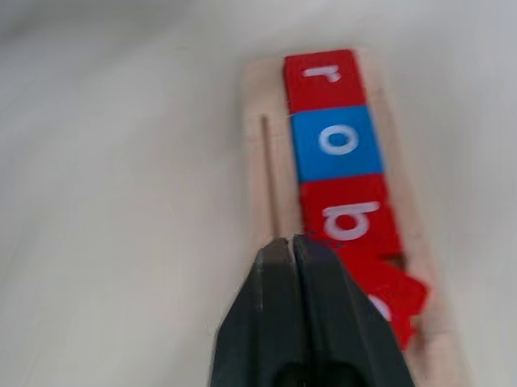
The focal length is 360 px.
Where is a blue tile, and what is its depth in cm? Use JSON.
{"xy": [336, 143], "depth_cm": 13.0}
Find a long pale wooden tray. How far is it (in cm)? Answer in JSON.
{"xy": [434, 355], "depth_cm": 10.7}
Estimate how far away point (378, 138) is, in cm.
13.4
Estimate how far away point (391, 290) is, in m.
0.102
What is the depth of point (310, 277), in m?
0.071
